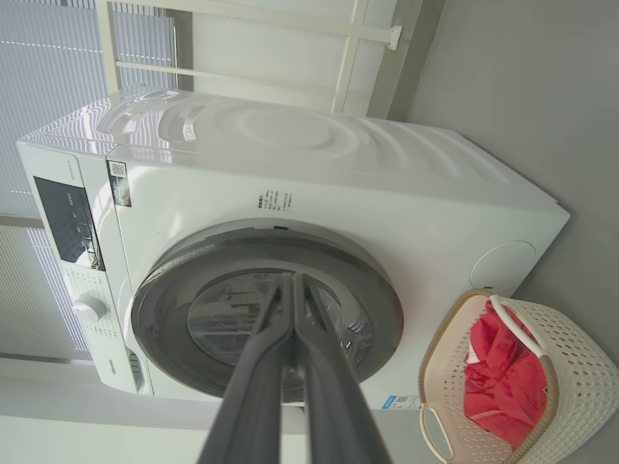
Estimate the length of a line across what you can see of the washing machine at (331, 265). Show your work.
Real span ≈ 79.1 cm
Opposite edges: (46, 227), (513, 290)
Span in the image = √((513 - 46)² + (290 - 227)²) = 471 px
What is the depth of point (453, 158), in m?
0.623
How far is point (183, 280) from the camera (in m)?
0.492
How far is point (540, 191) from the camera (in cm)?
51.4
